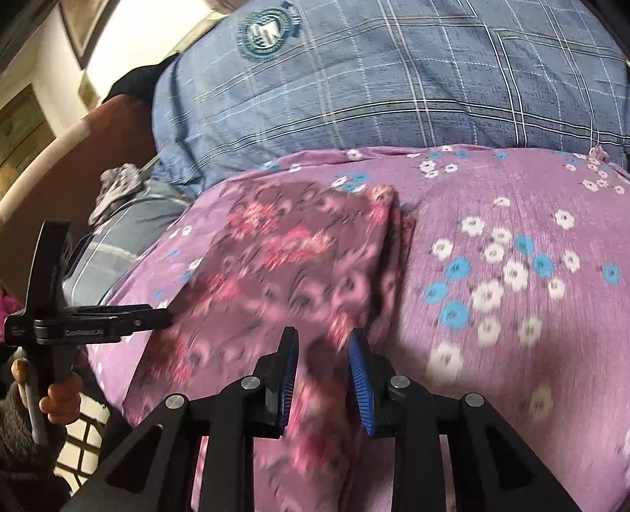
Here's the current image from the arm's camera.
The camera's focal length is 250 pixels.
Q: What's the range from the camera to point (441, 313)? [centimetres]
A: 15.2 centimetres from the camera.
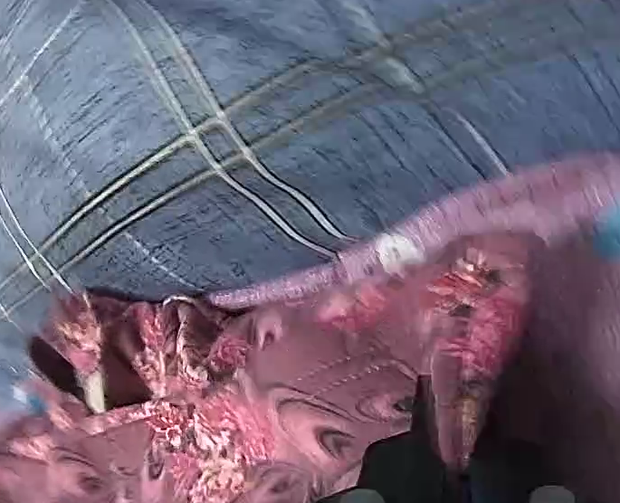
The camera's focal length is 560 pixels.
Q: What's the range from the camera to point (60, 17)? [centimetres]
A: 19.1 centimetres from the camera.
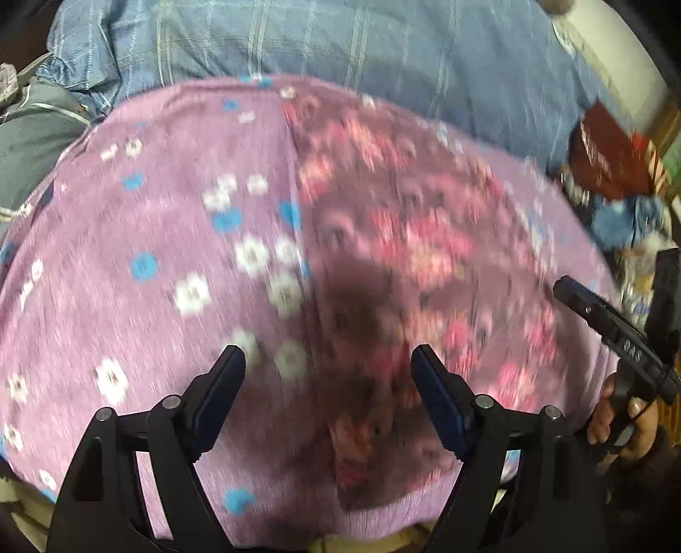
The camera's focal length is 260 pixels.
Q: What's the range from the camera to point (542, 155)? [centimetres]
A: 42.9 centimetres from the camera.
